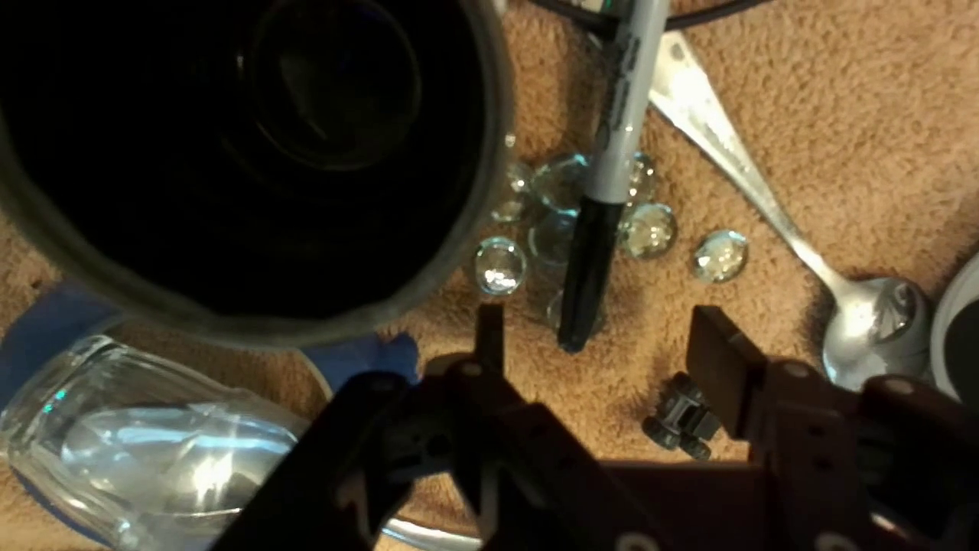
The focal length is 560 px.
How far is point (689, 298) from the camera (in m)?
0.189
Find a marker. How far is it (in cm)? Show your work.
Location: (610, 180)
Edge pixels: (589, 169), (629, 178)
Apparent size = √((629 - 589)² + (178 - 169)²) = 41 px
Real size ≈ 1.1 cm
Distance = focal length · real size / apparent size = 560 · 1.1 / 41 = 15.0 cm
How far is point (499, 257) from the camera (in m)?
0.176
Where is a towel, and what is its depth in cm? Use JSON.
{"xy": [879, 115], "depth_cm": 17.0}
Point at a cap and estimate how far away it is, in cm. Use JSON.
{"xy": [590, 268], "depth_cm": 16.5}
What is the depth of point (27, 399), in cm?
14.3
